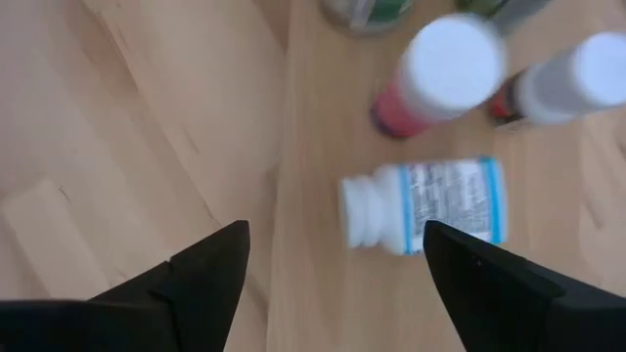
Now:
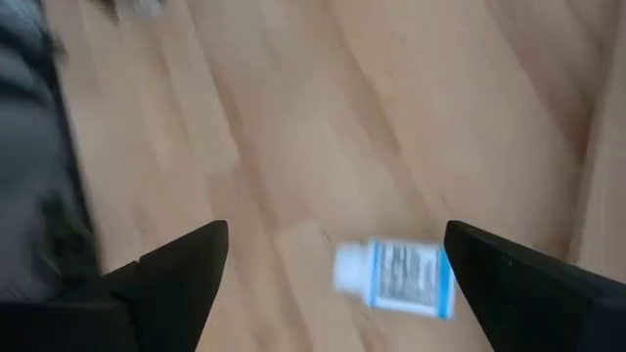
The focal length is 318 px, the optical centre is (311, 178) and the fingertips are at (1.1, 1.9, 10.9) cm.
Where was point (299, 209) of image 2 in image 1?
[28, 171]
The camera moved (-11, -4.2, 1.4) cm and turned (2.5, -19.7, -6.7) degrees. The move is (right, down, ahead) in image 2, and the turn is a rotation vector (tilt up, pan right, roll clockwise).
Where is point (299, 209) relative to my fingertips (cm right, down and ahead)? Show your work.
Same point in image 1: (28, 171)
Lens distortion: small
With the camera's turn undone = (28, 171) rotated by (-2.5, 19.7, 6.7) degrees = (184, 164)
Parallax in x = 184 - 299 = -115 px
Pixels from centre = 184 - 311 = -127 px
Depth = (focal length × move right - pixels from centre × move ahead) / parallax = (318 × (-11) - (-127) × 1.4) / (-115) = (-3498 - (-177.8)) / (-115) = -3320.2 / (-115) = 28.9 cm
Right of the camera = (x - centre x) × depth / focal length = (299 - 311) × 28.9 / 318 = -1.1 cm
Down from the camera = (y - centre y) × depth / focal length = (209 - 178) × 28.9 / 318 = 2.8 cm
From the fingertips = (right, down, depth) - fingertips = (-1.1, 2.8, 28.9) - (1.1, 1.9, 10.9) = (-2.2, 0.9, 18.0) cm
Is that point where the fingertips would close? no
